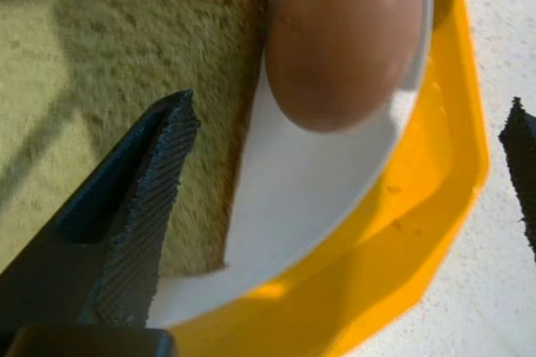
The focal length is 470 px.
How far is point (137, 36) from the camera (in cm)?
11.5
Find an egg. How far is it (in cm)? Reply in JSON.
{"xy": [344, 27], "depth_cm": 11.8}
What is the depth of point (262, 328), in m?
0.241
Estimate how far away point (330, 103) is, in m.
0.130
